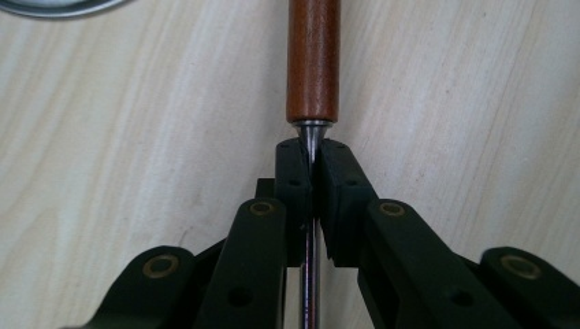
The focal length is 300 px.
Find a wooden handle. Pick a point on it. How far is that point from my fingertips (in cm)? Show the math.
Where the fingertips would meet: at (317, 181), depth ~ 11.2 cm
Wooden handle: at (315, 14), depth ~ 9.1 cm
Forward = object depth - fingertip depth = 9.1 - 11.2 = -2.1 cm
Right of the fingertips ~ -0.2 cm
Down from the fingertips ~ -5.3 cm
Distance = sqrt(forward**2 + right**2 + down**2) = sqrt((-2.1)**2 + (-0.2)**2 + (-5.3)**2) = 5.7 cm
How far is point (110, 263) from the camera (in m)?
0.12
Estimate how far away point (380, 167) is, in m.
0.12
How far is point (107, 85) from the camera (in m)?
0.13
